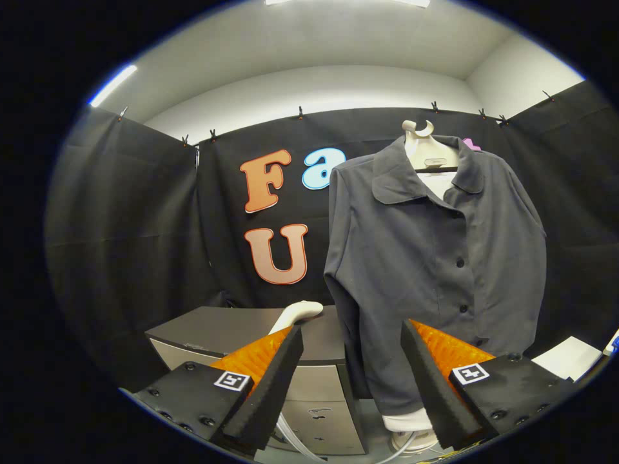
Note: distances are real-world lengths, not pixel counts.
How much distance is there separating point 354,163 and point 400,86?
1.390 m

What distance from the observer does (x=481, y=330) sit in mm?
238

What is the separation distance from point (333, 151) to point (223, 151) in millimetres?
706

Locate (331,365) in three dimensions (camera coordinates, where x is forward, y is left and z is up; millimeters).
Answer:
(286, -24, -256)

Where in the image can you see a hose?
[292,438]

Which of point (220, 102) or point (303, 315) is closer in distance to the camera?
point (303, 315)

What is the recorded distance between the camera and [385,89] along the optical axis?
1.091 m

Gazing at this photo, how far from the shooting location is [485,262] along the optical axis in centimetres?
26.5

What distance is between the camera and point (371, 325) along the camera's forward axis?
0.291m

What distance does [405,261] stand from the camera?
30.8cm

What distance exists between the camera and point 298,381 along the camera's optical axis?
29.3cm

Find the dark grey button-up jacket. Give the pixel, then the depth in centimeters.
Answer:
[434,257], 29.5 centimeters

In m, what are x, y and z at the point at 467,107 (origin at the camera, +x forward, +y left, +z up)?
(0.940, -1.066, 1.089)

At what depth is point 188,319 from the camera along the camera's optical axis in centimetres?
51.6

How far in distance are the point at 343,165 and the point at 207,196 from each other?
3.406 feet

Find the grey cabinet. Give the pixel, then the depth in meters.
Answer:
(222, 332), 0.444 meters

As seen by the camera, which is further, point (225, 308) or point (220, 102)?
point (220, 102)

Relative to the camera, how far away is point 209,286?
1.061 meters

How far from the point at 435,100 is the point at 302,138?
39.72 inches

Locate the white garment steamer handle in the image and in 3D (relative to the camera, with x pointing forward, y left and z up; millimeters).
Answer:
(297, 313), at (488, 36, -230)

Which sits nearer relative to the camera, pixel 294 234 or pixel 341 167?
pixel 341 167
